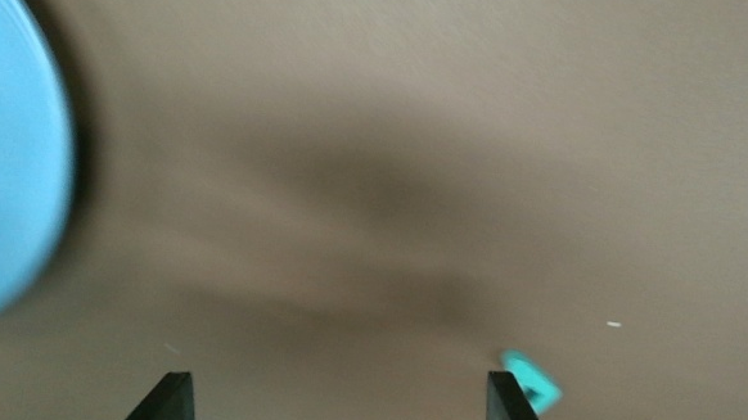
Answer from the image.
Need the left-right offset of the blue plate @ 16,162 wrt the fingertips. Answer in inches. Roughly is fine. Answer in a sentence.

Laterally, the blue plate @ 16,162 lies away from the gripper tips by 6 in left.

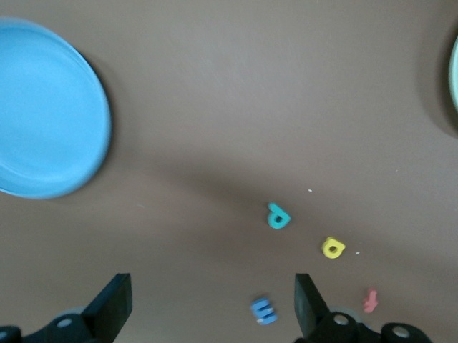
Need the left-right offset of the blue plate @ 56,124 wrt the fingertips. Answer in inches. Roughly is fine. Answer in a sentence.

Laterally, the blue plate @ 56,124 lies away from the gripper tips by 8 in left.

